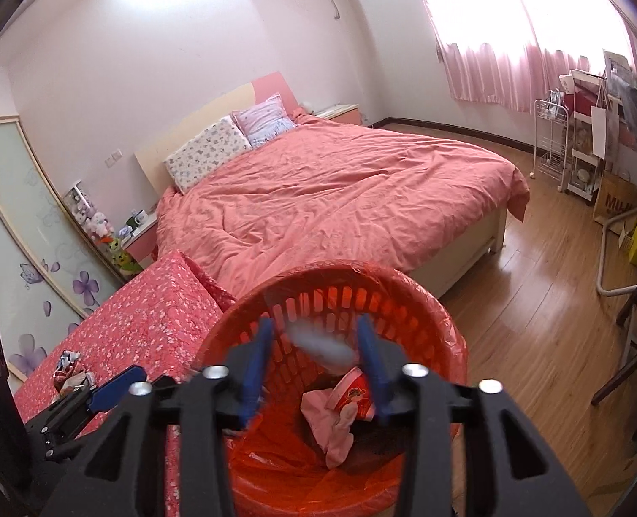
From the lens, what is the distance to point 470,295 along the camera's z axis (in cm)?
89.8

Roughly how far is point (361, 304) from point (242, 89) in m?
2.186

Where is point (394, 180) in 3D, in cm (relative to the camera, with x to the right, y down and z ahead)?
(24.8, -25.5, 80.0)

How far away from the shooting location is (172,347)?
10.60 inches

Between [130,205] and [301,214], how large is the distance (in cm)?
184.1

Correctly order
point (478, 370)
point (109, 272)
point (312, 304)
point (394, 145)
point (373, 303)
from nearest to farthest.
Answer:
point (373, 303)
point (312, 304)
point (478, 370)
point (394, 145)
point (109, 272)

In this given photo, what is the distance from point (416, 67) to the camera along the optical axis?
178.4cm

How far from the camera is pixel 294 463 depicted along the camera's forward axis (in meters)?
0.242

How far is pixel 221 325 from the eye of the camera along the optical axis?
0.908 ft

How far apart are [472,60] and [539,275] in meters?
1.630

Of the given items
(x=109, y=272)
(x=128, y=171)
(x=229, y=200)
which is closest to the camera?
(x=229, y=200)

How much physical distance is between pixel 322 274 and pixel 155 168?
2068mm

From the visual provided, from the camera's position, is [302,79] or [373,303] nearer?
[373,303]

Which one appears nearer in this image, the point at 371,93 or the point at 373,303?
the point at 373,303

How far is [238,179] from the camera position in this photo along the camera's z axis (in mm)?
1457

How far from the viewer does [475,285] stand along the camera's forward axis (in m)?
0.918

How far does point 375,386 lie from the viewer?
71 mm

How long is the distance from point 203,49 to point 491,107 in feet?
7.789

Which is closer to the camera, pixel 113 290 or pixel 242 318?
pixel 242 318

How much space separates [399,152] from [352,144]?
349 mm

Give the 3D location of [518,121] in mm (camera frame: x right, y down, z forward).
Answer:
(1496, -1019, 1303)

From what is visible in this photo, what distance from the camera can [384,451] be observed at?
0.297 m

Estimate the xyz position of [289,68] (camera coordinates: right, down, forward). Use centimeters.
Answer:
(-26.0, -172.4, 189.2)
